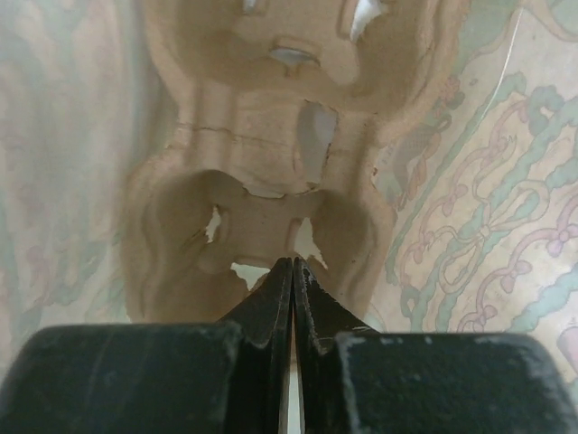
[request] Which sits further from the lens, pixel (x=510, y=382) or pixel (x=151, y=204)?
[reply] pixel (x=151, y=204)
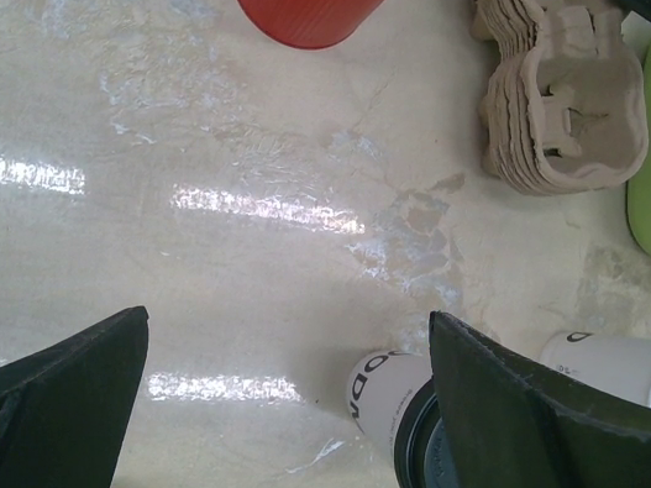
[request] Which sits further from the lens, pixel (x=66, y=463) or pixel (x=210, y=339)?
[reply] pixel (x=210, y=339)
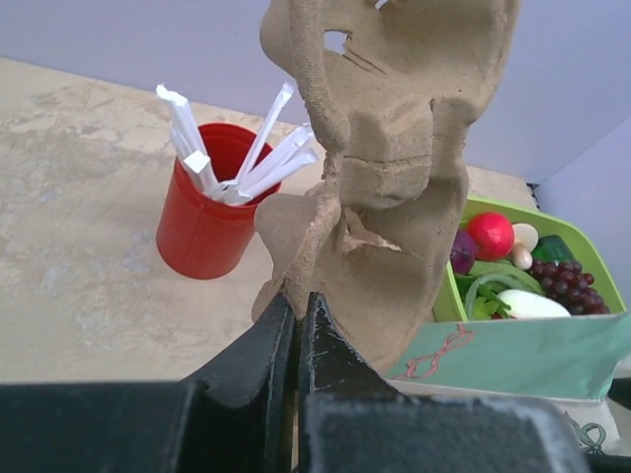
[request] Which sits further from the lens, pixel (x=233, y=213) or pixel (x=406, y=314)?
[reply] pixel (x=233, y=213)
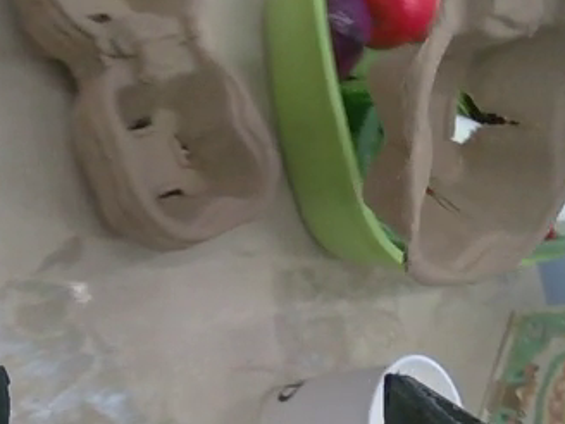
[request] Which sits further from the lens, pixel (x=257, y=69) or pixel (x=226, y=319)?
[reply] pixel (x=257, y=69)
